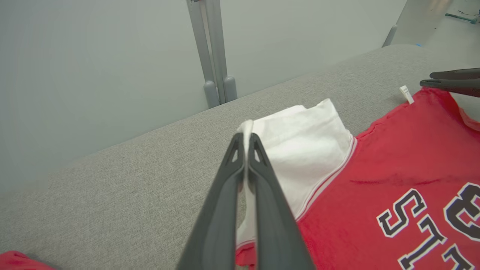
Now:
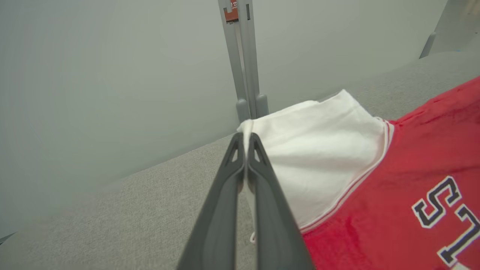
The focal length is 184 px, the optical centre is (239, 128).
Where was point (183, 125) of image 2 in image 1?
[148, 106]
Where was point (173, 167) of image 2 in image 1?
[130, 146]
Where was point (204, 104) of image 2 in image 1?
[170, 85]
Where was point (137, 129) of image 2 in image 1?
[97, 110]
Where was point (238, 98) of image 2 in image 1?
[206, 80]
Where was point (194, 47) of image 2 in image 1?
[156, 25]
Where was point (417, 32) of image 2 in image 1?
[379, 24]
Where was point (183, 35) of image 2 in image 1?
[145, 11]
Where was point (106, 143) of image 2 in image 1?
[64, 124]
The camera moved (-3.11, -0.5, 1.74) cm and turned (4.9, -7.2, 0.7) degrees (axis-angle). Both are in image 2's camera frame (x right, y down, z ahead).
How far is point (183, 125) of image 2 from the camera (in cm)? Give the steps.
In image 1: (148, 106)
Lens distortion: small
Without the rotation = (148, 106) rotated by (-4.9, 7.2, -0.7) degrees = (176, 123)
Parallax in x = 176 - 183 = -7 px, too small to triangulate
Depth by eye ≈ 58.7 cm
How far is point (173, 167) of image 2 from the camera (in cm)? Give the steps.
In image 1: (130, 146)
Lens distortion: small
Without the rotation = (130, 146) rotated by (-4.9, 7.2, -0.7) degrees = (158, 162)
Parallax in x = 158 - 173 = -15 px
Pixels from centre = 158 - 239 = -81 px
Depth = (focal length * move right - pixels from centre * move ahead) / parallax = (184 * (-3.11) - (-81) * 1.74) / (-15) = (-572.24 - (-140.94)) / (-15) = -431.3 / (-15) = 28.8 cm
